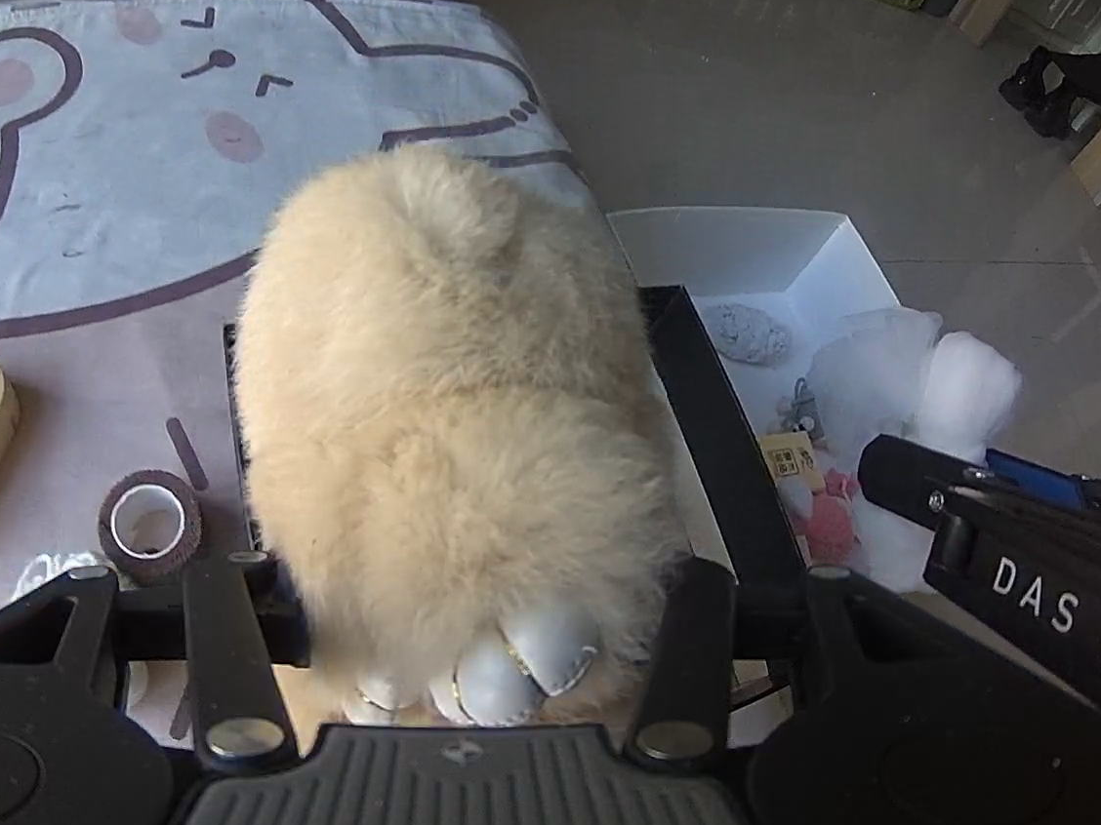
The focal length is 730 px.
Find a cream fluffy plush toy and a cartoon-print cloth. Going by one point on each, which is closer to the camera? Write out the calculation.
Cream fluffy plush toy: pixel (453, 421), depth ≈ 10.1 cm
Cartoon-print cloth: pixel (52, 188), depth ≈ 35.3 cm
Depths: 10.1 < 35.3
Closer: cream fluffy plush toy
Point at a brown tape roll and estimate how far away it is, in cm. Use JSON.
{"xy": [149, 514], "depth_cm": 26.0}
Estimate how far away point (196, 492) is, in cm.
28.8
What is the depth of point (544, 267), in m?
0.12
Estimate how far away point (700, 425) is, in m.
0.31
